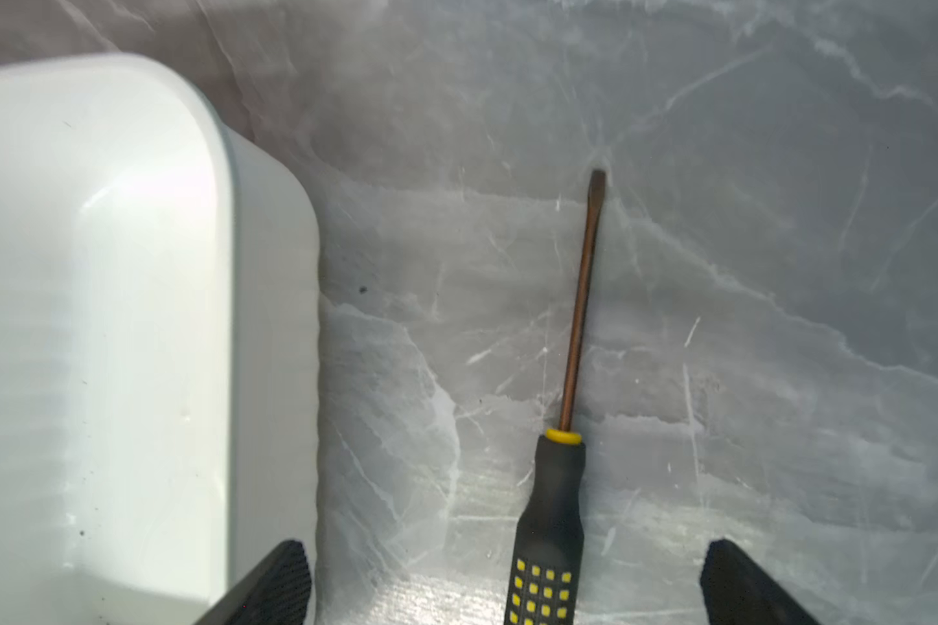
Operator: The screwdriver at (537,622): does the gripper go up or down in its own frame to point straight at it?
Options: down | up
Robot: down
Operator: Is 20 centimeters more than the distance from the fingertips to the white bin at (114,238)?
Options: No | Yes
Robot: No
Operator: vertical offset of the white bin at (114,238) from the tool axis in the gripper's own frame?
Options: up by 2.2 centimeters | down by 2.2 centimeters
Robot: up by 2.2 centimeters
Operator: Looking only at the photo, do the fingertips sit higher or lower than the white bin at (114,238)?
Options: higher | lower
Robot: lower
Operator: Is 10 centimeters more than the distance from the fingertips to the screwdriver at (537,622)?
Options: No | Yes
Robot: Yes
